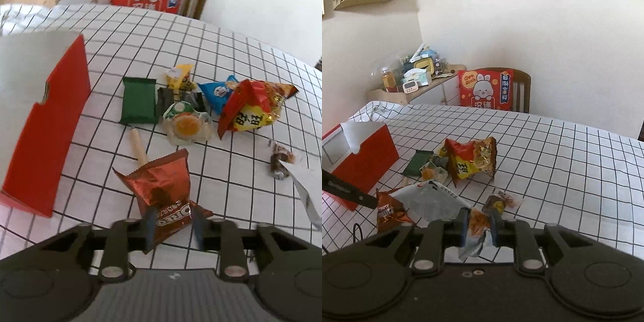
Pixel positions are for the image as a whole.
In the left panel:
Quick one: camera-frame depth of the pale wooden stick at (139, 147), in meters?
0.265 meters
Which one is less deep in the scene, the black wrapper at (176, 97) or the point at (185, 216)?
The point at (185, 216)
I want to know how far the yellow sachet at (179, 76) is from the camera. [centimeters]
29.3 centimeters
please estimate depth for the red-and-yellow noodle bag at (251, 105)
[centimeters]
22.5 centimeters
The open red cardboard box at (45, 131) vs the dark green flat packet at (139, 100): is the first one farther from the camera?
No
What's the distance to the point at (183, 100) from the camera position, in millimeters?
276 millimeters
